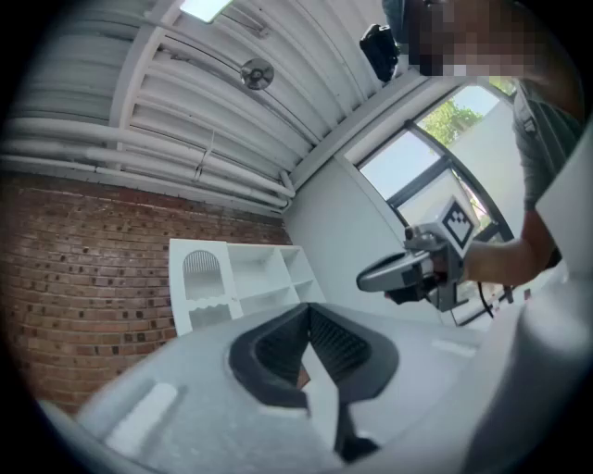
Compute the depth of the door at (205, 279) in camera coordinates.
22.8 in
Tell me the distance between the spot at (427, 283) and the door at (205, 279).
31.0 in
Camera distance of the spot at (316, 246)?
60.8 in
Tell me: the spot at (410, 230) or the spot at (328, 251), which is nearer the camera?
the spot at (410, 230)
